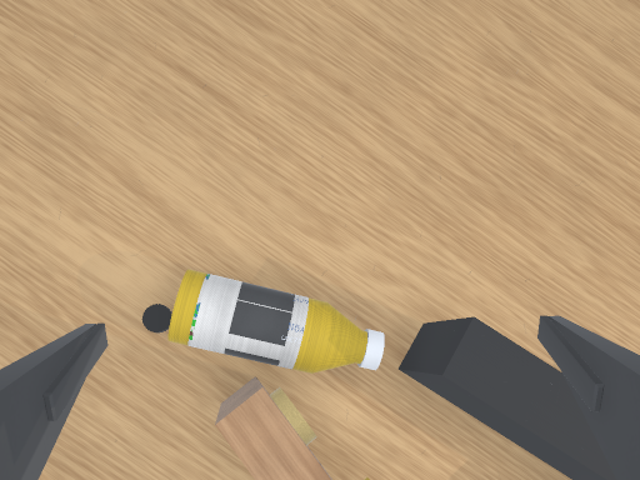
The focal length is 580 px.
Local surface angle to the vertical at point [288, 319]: 76°
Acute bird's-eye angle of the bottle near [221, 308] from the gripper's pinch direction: 14°
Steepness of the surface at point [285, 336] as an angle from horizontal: 13°
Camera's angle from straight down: 13°
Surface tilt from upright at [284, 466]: 90°
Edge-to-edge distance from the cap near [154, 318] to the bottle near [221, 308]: 0.4 centimeters
